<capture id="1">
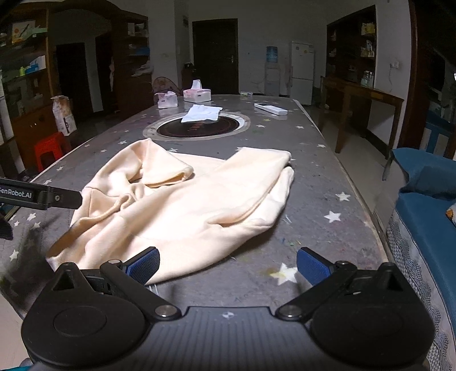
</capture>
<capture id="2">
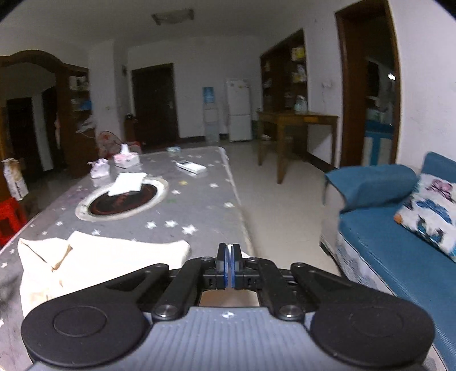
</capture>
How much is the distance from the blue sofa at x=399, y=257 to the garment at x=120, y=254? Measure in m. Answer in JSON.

{"answer_m": 1.00}

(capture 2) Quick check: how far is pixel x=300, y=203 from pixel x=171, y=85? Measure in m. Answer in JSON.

{"answer_m": 4.18}

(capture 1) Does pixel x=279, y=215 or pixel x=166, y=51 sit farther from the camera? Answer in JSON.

{"answer": "pixel x=166, y=51"}

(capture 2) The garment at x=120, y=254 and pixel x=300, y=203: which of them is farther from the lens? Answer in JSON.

{"answer": "pixel x=300, y=203"}

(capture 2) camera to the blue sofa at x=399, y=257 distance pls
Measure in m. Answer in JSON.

{"answer_m": 0.66}

